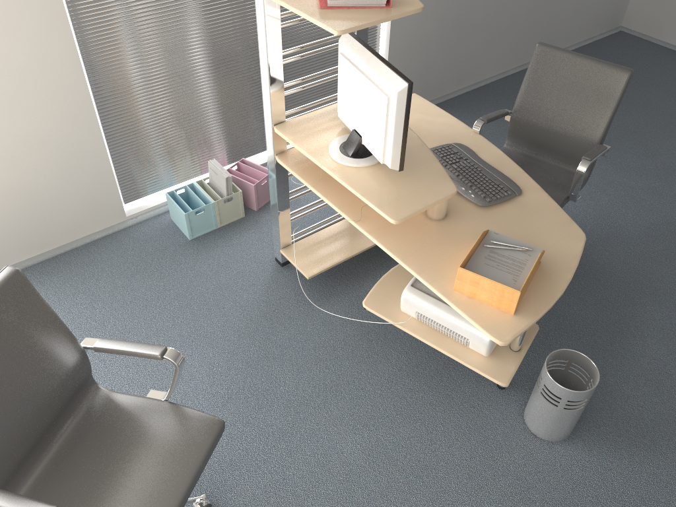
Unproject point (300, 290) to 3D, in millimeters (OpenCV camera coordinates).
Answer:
(-202, 195, 3114)

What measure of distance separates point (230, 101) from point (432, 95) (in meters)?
1.77

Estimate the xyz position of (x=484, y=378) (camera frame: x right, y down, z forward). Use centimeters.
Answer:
(68, 58, 272)

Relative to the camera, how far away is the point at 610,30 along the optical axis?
5.71 m

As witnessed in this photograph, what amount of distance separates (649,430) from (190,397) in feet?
6.60

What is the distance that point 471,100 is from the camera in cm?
468

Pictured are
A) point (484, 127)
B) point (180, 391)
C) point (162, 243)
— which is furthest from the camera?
point (484, 127)

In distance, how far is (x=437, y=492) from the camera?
7.60 feet

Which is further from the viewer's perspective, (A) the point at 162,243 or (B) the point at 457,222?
(A) the point at 162,243

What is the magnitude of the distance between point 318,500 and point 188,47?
93.8 inches

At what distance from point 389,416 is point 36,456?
138 centimetres

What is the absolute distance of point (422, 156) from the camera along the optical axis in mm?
2474

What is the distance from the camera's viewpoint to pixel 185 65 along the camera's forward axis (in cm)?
323

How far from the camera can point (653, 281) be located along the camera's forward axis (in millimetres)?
3206

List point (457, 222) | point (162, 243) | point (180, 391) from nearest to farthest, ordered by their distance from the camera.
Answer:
point (457, 222)
point (180, 391)
point (162, 243)

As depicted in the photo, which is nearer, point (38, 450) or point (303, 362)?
point (38, 450)

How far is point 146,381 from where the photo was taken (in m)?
2.68

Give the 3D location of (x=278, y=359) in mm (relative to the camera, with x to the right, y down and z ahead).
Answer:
(-284, 503, 2779)

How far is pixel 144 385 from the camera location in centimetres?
266

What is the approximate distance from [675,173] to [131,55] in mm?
3525

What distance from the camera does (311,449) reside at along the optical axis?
244cm

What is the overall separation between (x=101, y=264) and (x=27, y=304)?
1.54 metres
